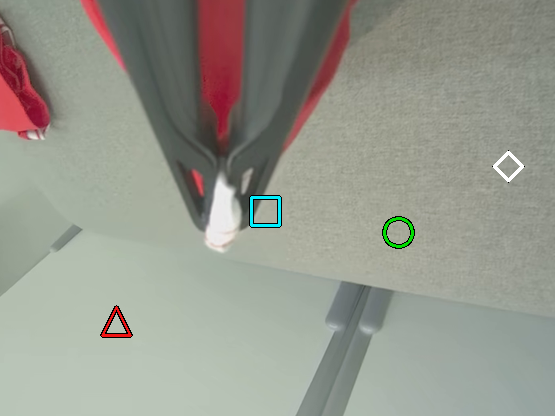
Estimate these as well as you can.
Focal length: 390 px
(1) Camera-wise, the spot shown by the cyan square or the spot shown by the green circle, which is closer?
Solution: spot shown by the green circle
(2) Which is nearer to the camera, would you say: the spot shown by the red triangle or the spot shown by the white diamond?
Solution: spot shown by the white diamond
